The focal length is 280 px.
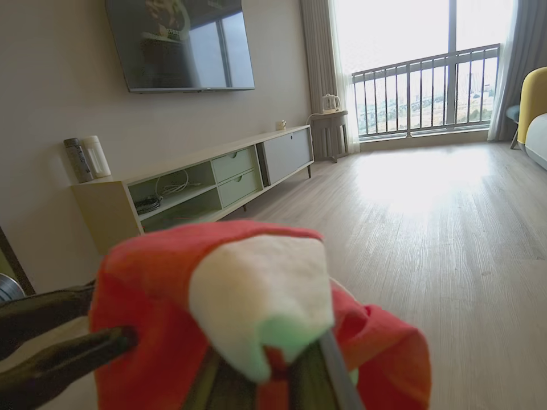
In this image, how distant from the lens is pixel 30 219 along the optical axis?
3.730ft

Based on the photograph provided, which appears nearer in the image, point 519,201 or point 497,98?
point 519,201

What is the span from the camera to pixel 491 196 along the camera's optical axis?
154.8cm

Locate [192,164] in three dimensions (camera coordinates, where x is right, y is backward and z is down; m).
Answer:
(-0.400, -1.383, -0.198)

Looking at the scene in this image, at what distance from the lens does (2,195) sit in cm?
105.7

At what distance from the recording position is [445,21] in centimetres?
278.5

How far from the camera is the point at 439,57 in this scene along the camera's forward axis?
291.2cm

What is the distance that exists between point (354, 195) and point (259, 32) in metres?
1.670

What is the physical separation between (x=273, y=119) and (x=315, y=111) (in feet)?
2.951

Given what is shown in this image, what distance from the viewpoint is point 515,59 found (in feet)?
8.100

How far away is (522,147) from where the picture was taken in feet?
7.041

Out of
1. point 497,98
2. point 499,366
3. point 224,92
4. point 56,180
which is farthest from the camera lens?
point 497,98

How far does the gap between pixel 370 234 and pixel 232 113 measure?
1.383 metres

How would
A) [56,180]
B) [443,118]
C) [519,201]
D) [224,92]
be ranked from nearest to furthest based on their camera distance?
[56,180] < [519,201] < [224,92] < [443,118]

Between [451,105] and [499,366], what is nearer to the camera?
[499,366]

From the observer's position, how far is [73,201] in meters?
1.263

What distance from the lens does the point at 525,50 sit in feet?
7.928

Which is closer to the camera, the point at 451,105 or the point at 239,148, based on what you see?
the point at 239,148

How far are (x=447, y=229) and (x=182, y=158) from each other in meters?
1.344

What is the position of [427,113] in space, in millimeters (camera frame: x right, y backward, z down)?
(1731, -3154, -1038)

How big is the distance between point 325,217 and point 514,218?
2.948ft

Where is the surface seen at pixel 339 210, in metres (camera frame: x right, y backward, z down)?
(0.407, -1.744, 0.037)

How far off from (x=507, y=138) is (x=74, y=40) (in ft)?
11.416
